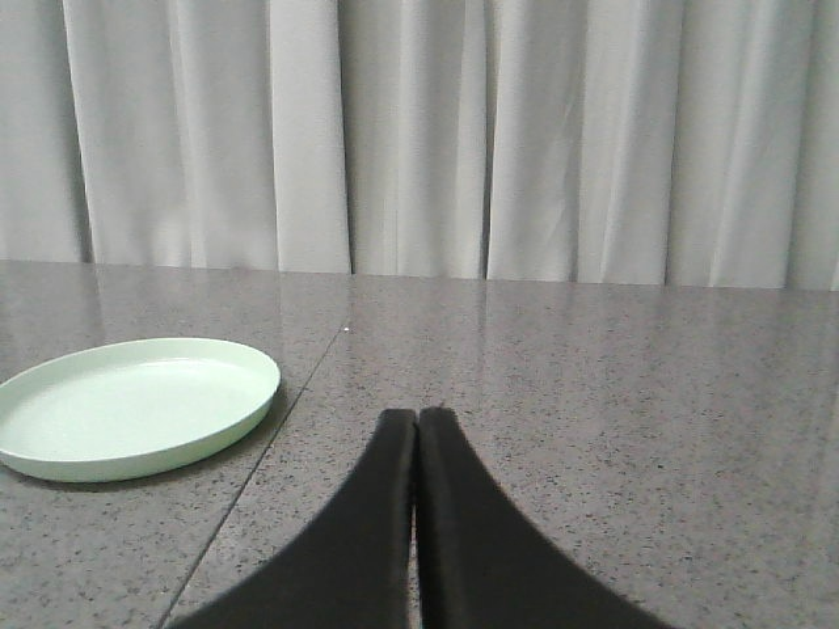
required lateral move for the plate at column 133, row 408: left
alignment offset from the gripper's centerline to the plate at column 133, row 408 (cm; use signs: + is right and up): (-19.1, -16.2)
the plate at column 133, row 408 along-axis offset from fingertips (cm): 28.7
